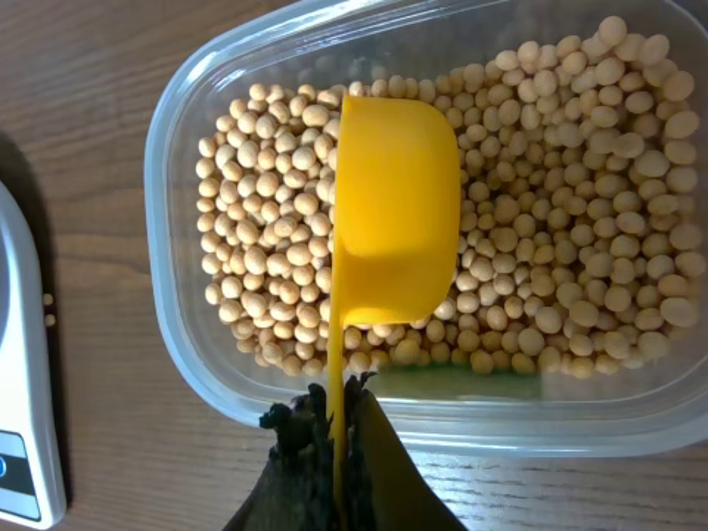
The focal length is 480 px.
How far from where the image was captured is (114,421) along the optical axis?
25.9cm

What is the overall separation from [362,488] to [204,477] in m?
0.207

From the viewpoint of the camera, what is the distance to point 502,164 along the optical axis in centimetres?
13.9

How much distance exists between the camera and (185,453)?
0.796 feet

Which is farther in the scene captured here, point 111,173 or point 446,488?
point 111,173

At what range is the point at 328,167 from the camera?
149 millimetres

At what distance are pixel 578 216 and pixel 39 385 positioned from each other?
0.280 meters

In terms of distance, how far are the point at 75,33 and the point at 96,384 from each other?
0.195 metres

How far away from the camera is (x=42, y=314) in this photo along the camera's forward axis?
26.1 centimetres

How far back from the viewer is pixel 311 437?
80mm

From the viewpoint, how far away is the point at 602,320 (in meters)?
0.128

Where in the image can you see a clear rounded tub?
(164,192)

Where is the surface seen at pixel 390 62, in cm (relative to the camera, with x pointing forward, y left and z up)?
(14.3, -1.1, 6.0)

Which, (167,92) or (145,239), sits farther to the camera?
(145,239)

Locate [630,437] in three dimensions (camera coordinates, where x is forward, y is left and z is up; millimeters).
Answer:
(106, -59, -37)

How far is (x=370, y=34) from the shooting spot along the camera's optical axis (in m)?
0.134

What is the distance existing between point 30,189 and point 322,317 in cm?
22.6

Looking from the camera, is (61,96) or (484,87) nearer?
(484,87)
